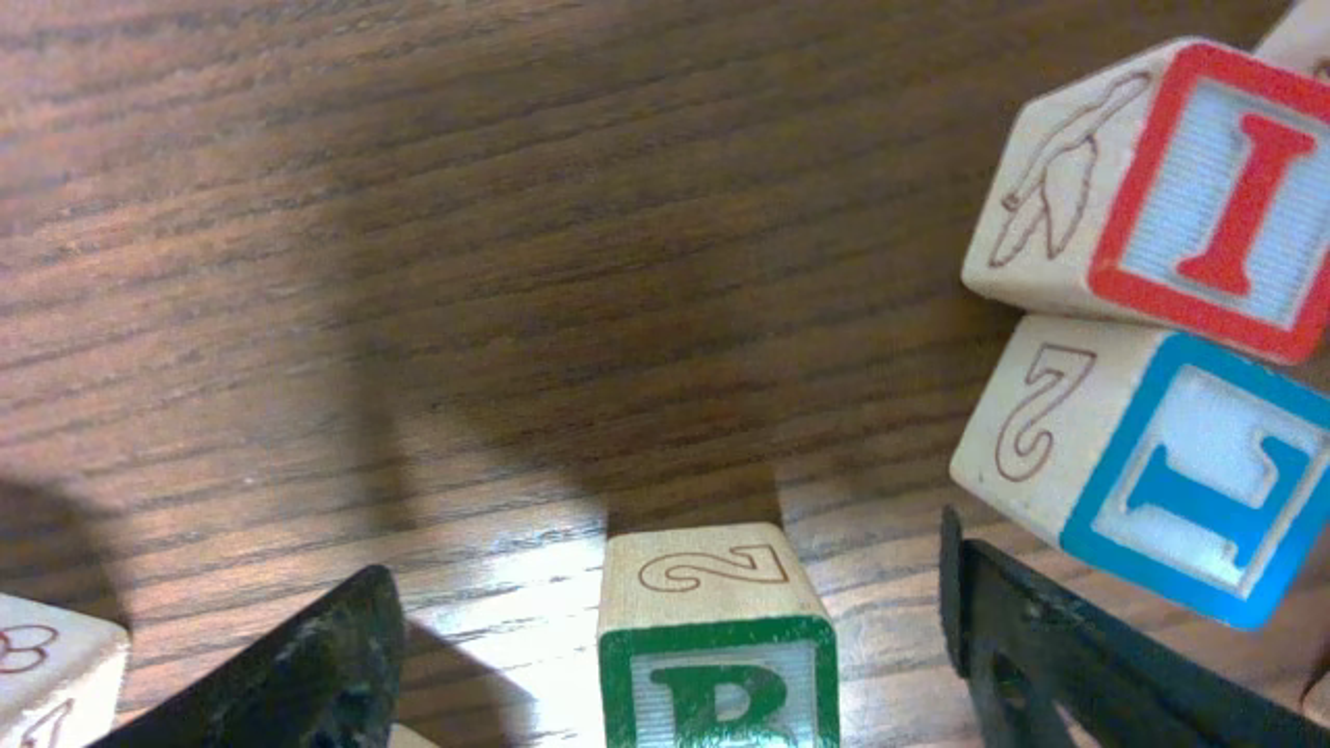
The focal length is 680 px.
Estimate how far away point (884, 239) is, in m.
0.109
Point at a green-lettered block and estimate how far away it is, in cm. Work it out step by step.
Location: (715, 603)
Endpoints: (597, 639), (833, 632)
Apparent span = √((833 − 597)² + (639 − 632)²) = 236 px
Actual span ≈ 3.0 cm
Depth = focal length × actual span ÷ apparent span = 680 × 3.0 ÷ 236 = 8.6 cm
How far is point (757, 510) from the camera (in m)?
0.114
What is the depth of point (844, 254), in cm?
10.9
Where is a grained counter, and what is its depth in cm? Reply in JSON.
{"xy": [416, 188], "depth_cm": 10.5}
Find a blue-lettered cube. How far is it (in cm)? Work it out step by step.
Location: (1164, 468)
Endpoints: (1100, 570), (1209, 343)
Apparent span = √((1209 − 1100)² + (570 − 343)²) = 252 px
Actual span ≈ 3.0 cm
Depth = focal length × actual span ÷ apparent span = 680 × 3.0 ÷ 252 = 8.1 cm
